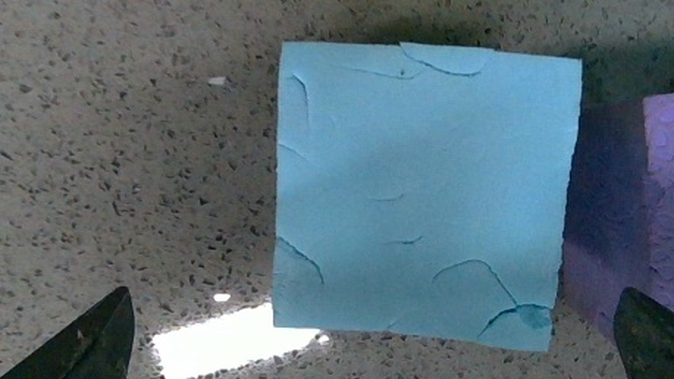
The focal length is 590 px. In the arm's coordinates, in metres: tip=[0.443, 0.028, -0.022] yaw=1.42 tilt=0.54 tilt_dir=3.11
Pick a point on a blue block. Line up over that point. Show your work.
Blue block: pixel (426, 156)
Where the gripper would land: (359, 284)
Gap right in the image: about 0.012 m
Gap up in the image: about 0.026 m
Image right, in the arm's axes = (cos(yaw), sin(yaw)) = (cos(1.42), sin(1.42)) = (0.150, 0.989)
Image up, in the arm's axes = (-sin(yaw), cos(yaw)) = (-0.989, 0.150)
Move = gap right * image right + gap up * image up = 0.012 * (0.150, 0.989) + 0.026 * (-0.989, 0.150) = (-0.024, 0.016) m
New position = tip + move = (0.443, 0.028) + (-0.024, 0.016) = (0.419, 0.044) m
Length of the move = sqrt((-0.024)^2 + 0.016^2) = 0.029 m
Lined up already (within 0.02 m)? 0.029 >= 0.02, so no
